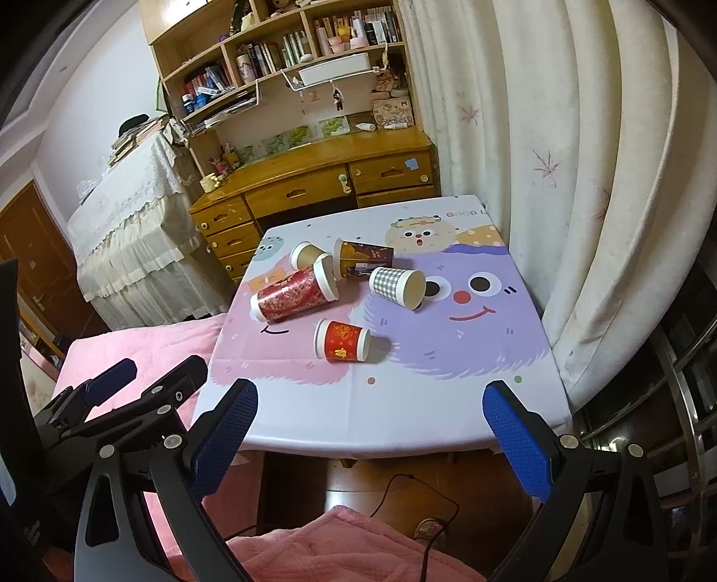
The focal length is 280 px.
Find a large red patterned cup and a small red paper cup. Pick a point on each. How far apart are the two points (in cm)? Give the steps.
Large red patterned cup: at (309, 288), depth ≈ 62.6 cm
Small red paper cup: at (337, 342), depth ≈ 52.8 cm
Gap in the image plane ≈ 13.3 cm
Depth gap = 62.6 - 52.8 = 9.8 cm
Total distance = √(gap in the image plane² + depth gap²) = √(13.3² + 9.8²) = 16.5 cm
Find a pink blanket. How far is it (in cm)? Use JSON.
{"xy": [227, 512], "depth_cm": 64.8}
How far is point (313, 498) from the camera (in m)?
1.061
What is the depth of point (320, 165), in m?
1.386
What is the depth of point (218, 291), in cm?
192.8
